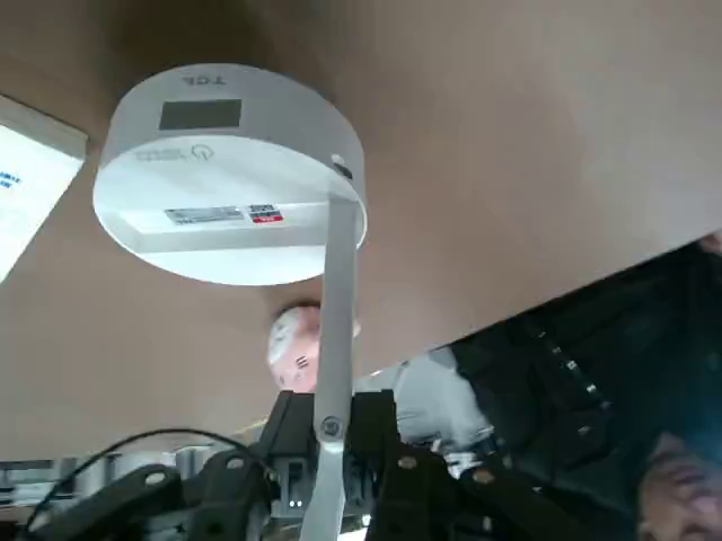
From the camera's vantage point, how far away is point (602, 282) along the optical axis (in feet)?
2.588

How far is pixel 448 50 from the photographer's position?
0.224 metres

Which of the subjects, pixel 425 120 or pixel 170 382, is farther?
pixel 170 382

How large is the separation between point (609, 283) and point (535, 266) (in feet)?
1.390

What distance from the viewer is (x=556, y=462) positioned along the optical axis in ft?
2.453

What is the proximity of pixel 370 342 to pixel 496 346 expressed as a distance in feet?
1.128

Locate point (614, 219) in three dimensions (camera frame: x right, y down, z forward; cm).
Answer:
(23.0, -5.2, 39.9)

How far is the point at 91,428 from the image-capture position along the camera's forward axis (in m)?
0.680

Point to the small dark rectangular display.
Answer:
[201,114]

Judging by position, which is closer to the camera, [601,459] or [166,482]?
[166,482]

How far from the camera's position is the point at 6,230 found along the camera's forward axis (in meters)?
0.261

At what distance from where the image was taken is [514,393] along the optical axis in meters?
0.778

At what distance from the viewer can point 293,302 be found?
1.417 feet

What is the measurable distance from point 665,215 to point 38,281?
54.5 cm

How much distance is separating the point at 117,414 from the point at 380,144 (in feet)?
1.969

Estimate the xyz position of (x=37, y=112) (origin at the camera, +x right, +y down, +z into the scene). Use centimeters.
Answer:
(-16.1, -8.0, 21.3)

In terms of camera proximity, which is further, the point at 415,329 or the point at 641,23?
the point at 415,329

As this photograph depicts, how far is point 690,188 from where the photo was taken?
378 mm
